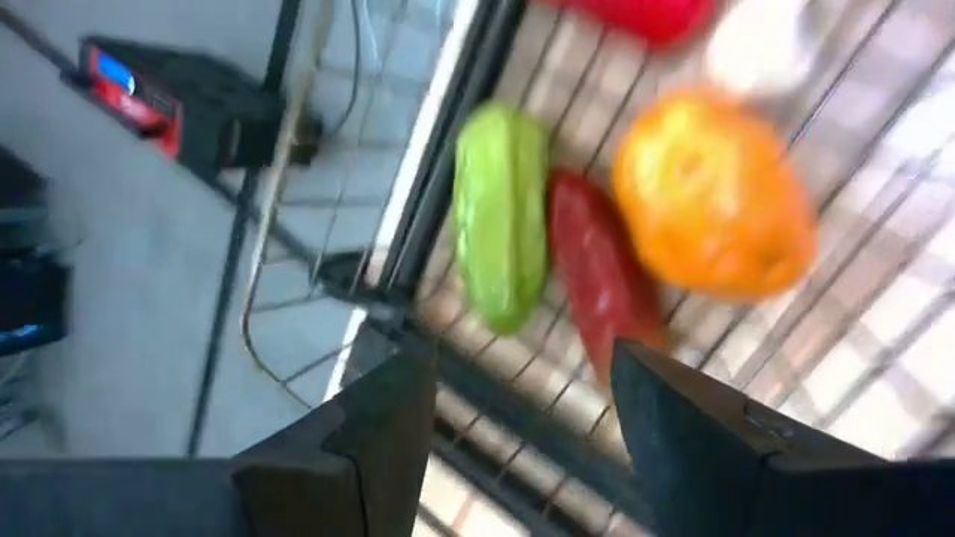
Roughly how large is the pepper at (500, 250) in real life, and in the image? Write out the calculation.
True size: about 11.6 cm
Edge pixels: (499, 333), (502, 105)
Size in the image = sqrt((502 - 499)^2 + (333 - 105)^2) = 228 px
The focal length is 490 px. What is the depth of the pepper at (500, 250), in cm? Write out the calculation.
Distance = focal length * true size / size in the image = 490 * 11.6 / 228 = 24.9 cm
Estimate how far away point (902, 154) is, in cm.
19.4
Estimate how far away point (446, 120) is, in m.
0.27
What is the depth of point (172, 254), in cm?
187.1
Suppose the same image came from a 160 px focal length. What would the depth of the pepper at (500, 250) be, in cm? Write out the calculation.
Distance = focal length * true size / size in the image = 160 * 11.6 / 228 = 8.1 cm
